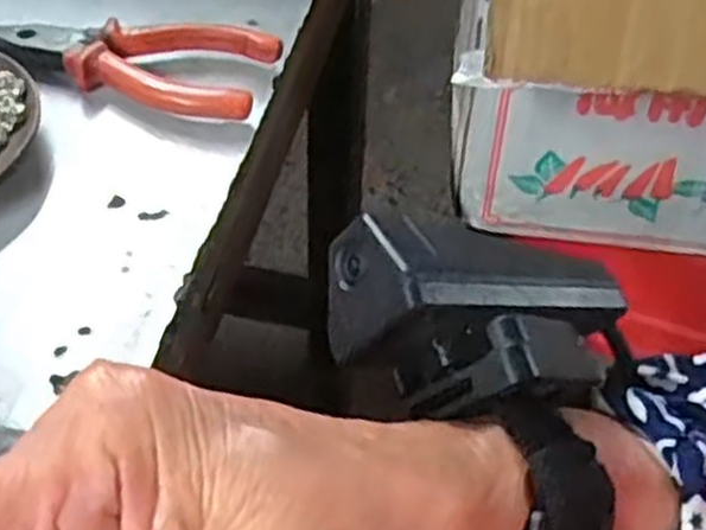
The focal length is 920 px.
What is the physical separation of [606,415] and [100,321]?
0.164 metres

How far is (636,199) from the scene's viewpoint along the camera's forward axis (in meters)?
0.488

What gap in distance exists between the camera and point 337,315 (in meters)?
0.215

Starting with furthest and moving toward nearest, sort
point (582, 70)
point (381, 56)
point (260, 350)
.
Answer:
1. point (381, 56)
2. point (260, 350)
3. point (582, 70)

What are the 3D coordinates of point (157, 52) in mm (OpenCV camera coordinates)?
(-86, -93, 396)

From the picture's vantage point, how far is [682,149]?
0.460m

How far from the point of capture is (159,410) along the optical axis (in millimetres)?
156

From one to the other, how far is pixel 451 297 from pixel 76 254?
17.5 cm

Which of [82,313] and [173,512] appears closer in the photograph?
[173,512]

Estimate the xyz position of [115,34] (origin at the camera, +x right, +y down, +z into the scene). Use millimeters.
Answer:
(-102, -99, 388)

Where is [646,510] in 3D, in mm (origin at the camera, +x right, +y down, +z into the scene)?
(66, 56, 216)

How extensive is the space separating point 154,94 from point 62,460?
252 mm

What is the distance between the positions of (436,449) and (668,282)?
404 mm

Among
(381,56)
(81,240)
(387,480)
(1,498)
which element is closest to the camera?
(1,498)

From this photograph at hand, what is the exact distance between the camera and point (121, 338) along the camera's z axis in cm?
29.8

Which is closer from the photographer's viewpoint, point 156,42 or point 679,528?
point 679,528

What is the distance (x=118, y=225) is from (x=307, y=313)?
20.66 inches

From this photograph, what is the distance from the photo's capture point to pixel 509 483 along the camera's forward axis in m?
0.188

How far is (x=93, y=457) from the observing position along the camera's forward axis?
0.149 m

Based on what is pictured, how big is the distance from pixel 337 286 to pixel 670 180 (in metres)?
0.311

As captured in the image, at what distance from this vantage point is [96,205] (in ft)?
1.125

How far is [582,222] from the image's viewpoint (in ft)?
1.678

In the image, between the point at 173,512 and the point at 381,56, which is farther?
the point at 381,56
